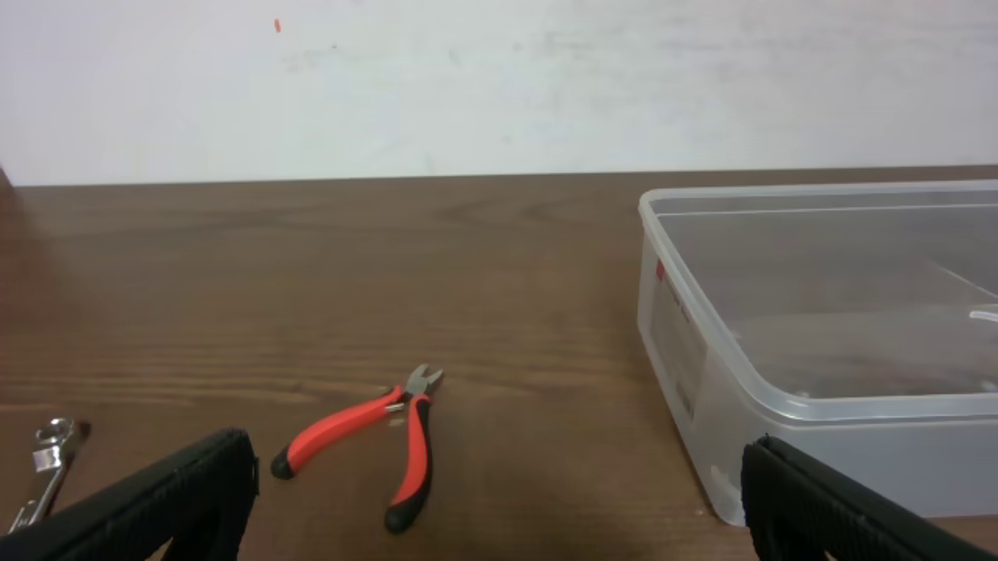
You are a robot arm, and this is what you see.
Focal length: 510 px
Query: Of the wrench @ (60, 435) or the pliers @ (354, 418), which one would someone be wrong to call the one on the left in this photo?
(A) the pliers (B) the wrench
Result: (A)
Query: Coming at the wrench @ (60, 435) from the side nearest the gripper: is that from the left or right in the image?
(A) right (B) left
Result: (A)
